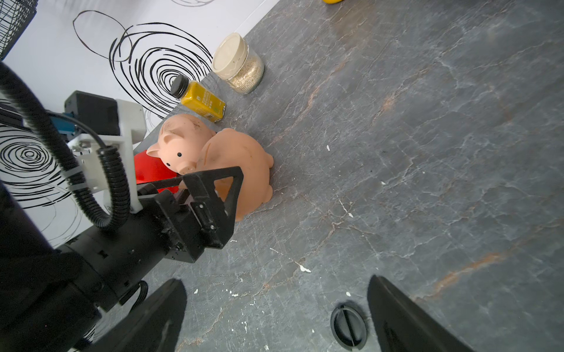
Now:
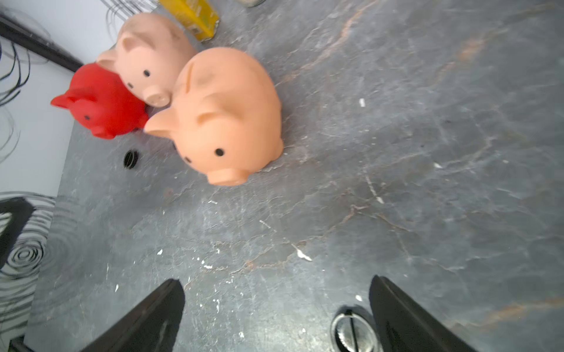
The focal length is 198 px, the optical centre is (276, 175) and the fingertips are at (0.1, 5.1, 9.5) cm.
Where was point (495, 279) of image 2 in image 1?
[434, 257]
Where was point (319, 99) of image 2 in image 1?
[299, 150]
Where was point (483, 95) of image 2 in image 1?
[402, 131]
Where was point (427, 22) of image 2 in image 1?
[359, 89]
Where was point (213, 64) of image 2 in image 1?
[220, 148]
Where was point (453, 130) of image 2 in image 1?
[388, 157]
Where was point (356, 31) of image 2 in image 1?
[317, 100]
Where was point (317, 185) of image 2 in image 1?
[307, 212]
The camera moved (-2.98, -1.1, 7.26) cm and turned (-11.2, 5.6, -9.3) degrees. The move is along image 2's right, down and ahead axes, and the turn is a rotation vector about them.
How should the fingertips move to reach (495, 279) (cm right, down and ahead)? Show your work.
In image 1: (434, 257)
Lens distortion: small
With the camera's turn undone = (434, 257) rotated by (11.2, -5.6, 9.3) degrees = (386, 230)
Parallax in x = 386 - 495 = -109 px
Pixels from centre = 386 - 276 = 110 px
Depth = (focal length × move right - pixels from centre × move ahead) / parallax = (198 × (-2.98) - 110 × 7.26) / (-109) = (-590.04 - 798.6) / (-109) = -1388.64 / (-109) = 12.7 cm
Right of the camera ≈ 14.2 cm
Down from the camera ≈ 6.3 cm
From the fingertips = (right, down, depth) - fingertips = (14.2, 6.3, 12.7) - (0.1, 5.1, 9.5) = (14.1, 1.2, 3.2) cm
Between the fingers? no
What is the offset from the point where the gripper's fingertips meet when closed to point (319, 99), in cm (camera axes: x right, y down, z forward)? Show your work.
In image 1: (299, 150)
Lens distortion: small
With the camera's turn undone = (299, 150) rotated by (11.2, -5.6, 9.3) degrees = (287, 112)
Parallax in x = 287 - 319 = -32 px
Pixels from centre = 287 - 276 = 11 px
Depth = (focal length × move right - pixels from centre × move ahead) / parallax = (198 × (-2.98) - 11 × 7.26) / (-32) = (-590.04 - 79.86) / (-32) = -669.9 / (-32) = 20.9 cm
Right of the camera ≈ 4.6 cm
Down from the camera ≈ -7.5 cm
From the fingertips = (right, down, depth) - fingertips = (4.6, -7.5, 20.9) - (0.1, 5.1, 9.5) = (4.5, -12.6, 11.4) cm
Between the fingers? no
